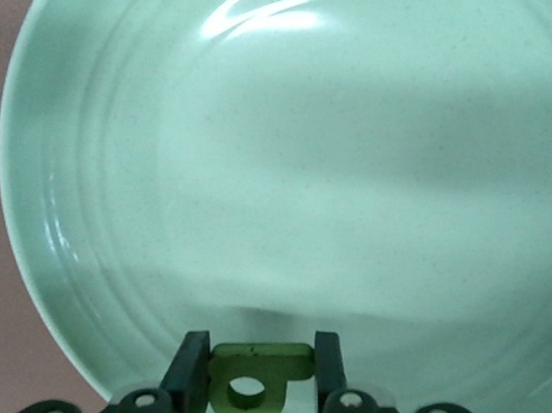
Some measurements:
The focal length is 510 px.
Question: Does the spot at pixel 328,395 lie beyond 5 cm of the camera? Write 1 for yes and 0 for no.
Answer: 1

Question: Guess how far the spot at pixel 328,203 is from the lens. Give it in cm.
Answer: 16.1 cm

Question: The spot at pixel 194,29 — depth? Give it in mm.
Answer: 151 mm

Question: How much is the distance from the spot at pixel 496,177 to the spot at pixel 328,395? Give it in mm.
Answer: 81 mm

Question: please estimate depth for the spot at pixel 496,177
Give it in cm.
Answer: 15.0 cm

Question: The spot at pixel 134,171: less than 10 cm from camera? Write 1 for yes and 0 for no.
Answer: 0

